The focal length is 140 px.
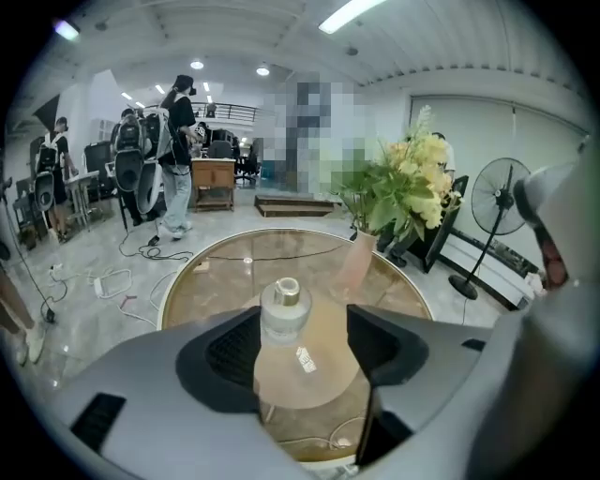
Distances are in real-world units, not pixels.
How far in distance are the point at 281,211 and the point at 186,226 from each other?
124.0cm

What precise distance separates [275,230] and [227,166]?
1.730 m

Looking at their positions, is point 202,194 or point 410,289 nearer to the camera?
point 410,289

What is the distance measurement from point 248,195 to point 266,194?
1.056 ft

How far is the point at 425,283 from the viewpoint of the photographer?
1.053m

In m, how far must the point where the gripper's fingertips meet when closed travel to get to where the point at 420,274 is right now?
1.656

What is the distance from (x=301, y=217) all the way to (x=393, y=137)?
215.2 centimetres

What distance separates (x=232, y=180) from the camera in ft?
5.766

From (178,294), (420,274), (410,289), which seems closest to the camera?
(178,294)

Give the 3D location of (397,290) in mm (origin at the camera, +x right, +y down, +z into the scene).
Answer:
(281, 149, 355)

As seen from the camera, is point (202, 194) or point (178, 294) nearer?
point (178, 294)

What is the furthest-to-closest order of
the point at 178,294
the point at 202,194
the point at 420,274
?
the point at 202,194
the point at 420,274
the point at 178,294

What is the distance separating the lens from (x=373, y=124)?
6.947 feet

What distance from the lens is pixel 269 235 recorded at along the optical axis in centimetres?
50.8

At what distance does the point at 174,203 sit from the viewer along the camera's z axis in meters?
0.996

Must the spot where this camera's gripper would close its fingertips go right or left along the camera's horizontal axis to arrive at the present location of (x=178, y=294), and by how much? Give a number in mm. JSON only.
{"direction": "left", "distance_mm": 255}

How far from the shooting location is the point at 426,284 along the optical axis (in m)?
1.038

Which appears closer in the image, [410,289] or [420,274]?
[410,289]

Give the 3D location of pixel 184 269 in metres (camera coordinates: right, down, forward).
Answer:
(-0.261, 0.067, 0.257)

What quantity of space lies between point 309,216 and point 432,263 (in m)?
1.795

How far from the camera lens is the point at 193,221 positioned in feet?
4.786

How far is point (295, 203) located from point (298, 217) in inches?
14.25

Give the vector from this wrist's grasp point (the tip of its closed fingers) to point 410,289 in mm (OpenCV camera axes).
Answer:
(298, 87, 221)

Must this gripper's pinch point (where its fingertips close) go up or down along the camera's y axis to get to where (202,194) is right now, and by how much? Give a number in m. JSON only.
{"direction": "up", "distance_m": 0.747}

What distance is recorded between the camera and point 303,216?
224.6 cm

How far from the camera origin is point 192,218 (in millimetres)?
1528

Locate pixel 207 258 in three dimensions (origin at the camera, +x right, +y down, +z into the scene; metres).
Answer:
(-0.253, 0.050, 0.337)
